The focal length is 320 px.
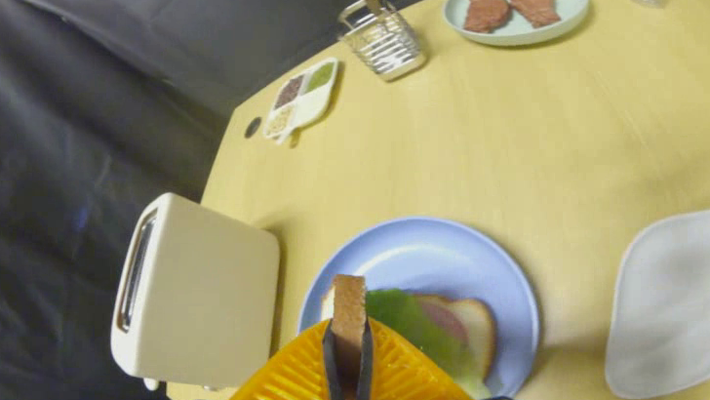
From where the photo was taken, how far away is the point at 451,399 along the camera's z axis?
0.256 ft

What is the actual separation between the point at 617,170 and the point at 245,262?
361 millimetres

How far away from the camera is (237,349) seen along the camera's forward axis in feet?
0.899

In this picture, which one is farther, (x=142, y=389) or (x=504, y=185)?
(x=142, y=389)

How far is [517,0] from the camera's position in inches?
11.44

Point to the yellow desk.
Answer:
[549,130]

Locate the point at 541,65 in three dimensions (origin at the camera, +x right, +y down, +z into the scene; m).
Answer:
(0.196, -0.161, 0.265)

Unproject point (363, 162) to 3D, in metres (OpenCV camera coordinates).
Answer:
(0.010, -0.050, 0.367)

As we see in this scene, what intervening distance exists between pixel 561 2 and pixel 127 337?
629 millimetres

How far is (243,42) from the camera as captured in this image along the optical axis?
0.647 m

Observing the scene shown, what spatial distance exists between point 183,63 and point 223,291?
72.7 centimetres

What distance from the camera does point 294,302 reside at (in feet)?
1.088

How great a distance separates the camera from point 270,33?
0.631m

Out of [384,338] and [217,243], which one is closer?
[384,338]

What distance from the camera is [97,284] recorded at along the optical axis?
0.511 m

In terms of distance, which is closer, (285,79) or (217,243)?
(217,243)

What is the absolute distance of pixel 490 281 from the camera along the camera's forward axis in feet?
0.676

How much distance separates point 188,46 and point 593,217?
876mm

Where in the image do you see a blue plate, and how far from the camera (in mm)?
(436, 257), 239 mm

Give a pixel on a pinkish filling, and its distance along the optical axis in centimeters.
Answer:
(446,316), 19.1 centimeters
